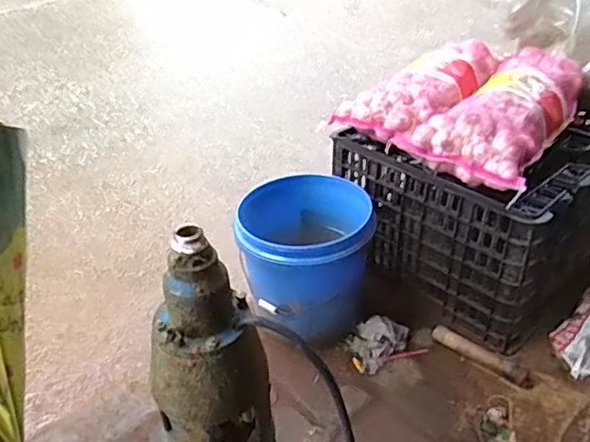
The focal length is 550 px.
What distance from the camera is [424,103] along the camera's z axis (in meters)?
1.109

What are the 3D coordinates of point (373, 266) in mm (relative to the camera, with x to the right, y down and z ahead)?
(182, 105, 1278)

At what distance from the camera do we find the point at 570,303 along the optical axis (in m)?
1.235

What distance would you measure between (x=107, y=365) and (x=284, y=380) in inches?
20.49

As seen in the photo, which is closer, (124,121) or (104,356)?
(104,356)

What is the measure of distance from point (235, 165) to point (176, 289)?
178.3 centimetres

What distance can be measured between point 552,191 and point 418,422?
0.490 meters

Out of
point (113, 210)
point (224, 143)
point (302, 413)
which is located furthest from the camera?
point (224, 143)

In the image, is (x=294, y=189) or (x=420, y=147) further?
(x=294, y=189)

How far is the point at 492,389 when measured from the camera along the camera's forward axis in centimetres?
102.7

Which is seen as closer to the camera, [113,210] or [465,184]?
[465,184]

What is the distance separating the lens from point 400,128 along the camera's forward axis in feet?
3.573

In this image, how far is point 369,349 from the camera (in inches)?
43.46

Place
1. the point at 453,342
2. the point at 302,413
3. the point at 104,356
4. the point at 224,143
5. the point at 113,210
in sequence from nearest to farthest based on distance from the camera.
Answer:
the point at 302,413
the point at 453,342
the point at 104,356
the point at 113,210
the point at 224,143

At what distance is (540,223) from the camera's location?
36.75 inches

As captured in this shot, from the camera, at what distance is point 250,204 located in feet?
3.638

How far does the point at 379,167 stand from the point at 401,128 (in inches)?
4.04

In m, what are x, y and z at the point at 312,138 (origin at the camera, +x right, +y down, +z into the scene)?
(0.077, -0.361, 2.394)

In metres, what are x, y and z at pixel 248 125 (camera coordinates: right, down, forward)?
(-0.218, -0.448, 2.557)

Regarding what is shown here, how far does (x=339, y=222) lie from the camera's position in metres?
1.250

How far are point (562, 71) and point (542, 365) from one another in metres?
0.600

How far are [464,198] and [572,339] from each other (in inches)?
14.65

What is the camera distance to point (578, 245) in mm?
1167
